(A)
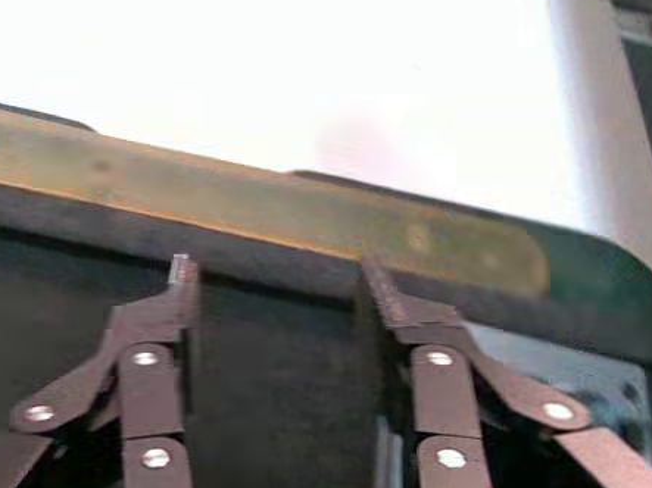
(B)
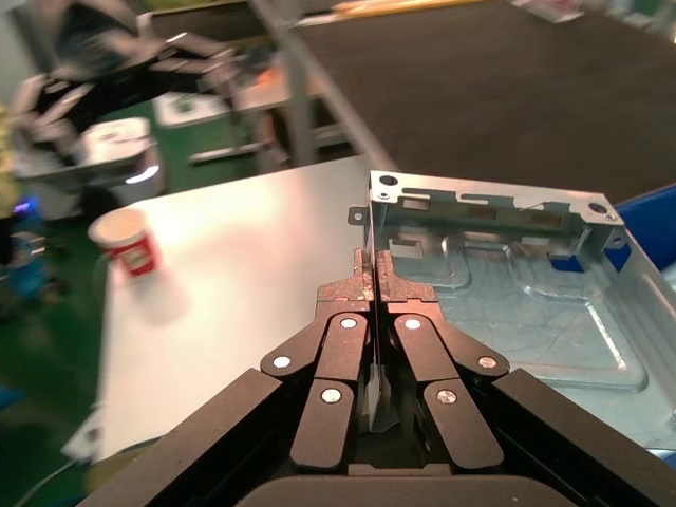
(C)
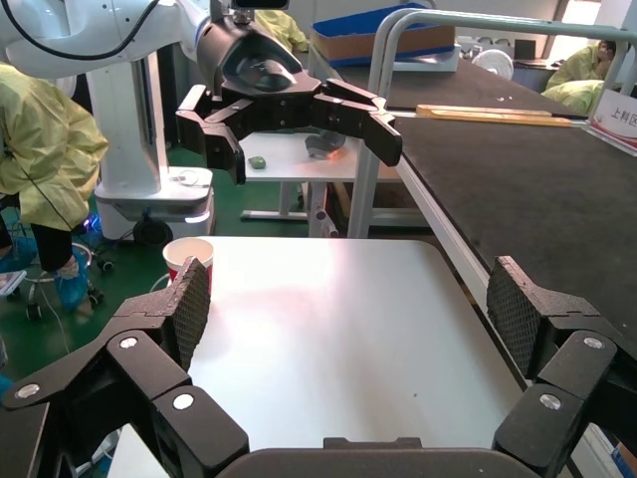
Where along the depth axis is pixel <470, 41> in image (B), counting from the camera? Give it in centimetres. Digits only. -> 82.1
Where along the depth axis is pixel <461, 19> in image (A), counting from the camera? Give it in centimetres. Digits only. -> 45.4
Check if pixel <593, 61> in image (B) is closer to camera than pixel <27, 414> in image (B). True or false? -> True
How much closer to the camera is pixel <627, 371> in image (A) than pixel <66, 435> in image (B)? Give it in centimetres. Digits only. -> 99.1
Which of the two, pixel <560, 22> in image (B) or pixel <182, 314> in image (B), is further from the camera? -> pixel <560, 22> in image (B)
